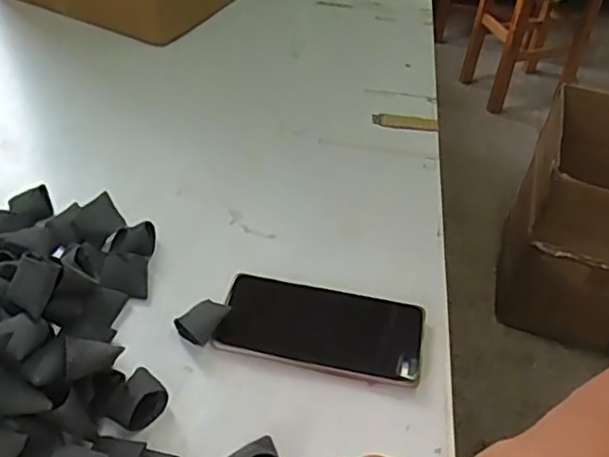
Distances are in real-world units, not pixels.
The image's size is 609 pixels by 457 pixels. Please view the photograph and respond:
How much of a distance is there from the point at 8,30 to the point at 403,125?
532 mm

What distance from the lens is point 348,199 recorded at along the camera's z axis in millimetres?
636

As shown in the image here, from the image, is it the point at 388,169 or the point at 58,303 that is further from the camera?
the point at 388,169

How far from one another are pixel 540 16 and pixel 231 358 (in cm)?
192.0

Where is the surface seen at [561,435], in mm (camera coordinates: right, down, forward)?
(98, 79, 243)

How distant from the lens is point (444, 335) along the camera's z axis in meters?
0.524

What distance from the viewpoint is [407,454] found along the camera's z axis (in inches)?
18.22

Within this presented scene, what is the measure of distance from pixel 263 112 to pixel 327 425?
39.6 cm

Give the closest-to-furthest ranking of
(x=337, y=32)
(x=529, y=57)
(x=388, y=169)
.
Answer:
(x=388, y=169)
(x=337, y=32)
(x=529, y=57)

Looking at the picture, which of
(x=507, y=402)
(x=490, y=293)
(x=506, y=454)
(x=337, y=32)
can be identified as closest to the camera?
(x=506, y=454)

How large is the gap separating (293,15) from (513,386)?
93.9 cm

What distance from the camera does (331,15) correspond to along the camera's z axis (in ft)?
2.991

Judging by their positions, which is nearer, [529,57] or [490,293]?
[490,293]

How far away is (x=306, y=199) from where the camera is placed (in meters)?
0.628

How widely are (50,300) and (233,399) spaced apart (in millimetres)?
148

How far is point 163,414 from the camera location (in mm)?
462

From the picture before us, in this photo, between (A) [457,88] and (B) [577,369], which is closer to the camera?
(B) [577,369]

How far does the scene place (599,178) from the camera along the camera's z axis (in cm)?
145.4

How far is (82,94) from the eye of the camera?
0.760 m

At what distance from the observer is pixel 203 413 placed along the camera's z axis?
1.532 ft

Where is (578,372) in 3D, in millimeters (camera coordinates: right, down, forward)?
(595, 312, 1377)

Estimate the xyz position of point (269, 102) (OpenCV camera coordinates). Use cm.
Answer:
(-4.1, -15.0, 75.6)

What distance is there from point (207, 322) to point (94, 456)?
130 millimetres
